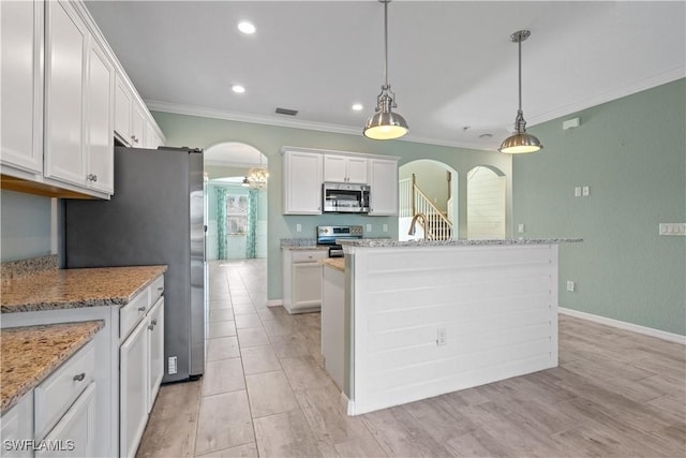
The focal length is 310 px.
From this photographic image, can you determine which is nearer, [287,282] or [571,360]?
[571,360]

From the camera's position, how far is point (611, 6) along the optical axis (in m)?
2.33

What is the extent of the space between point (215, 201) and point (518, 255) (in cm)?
979

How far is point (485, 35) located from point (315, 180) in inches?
108

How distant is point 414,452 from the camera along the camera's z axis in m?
1.68

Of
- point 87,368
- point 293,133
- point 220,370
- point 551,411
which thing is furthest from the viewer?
point 293,133

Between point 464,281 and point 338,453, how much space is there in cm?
141

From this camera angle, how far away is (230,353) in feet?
9.75

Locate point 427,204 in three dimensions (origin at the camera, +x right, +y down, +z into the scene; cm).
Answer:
(208, -61, 771)

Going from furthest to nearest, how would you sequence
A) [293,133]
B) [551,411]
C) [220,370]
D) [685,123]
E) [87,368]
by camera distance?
[293,133] > [685,123] > [220,370] > [551,411] > [87,368]

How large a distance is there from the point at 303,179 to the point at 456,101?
2351mm

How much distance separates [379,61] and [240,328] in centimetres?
331

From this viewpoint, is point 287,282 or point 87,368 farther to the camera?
point 287,282

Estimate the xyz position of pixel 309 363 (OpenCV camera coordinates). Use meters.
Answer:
(-0.30, 1.19, 2.77)

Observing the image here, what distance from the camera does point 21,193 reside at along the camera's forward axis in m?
1.78

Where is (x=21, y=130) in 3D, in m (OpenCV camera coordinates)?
(-1.28, -0.39, 1.24)

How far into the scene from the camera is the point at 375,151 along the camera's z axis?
5379 millimetres

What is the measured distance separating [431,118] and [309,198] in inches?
88.7

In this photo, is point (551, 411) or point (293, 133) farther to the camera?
point (293, 133)

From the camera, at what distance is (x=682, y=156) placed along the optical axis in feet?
10.6

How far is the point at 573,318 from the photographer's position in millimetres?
4156

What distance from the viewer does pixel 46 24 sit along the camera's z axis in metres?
1.42

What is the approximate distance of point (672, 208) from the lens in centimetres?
330
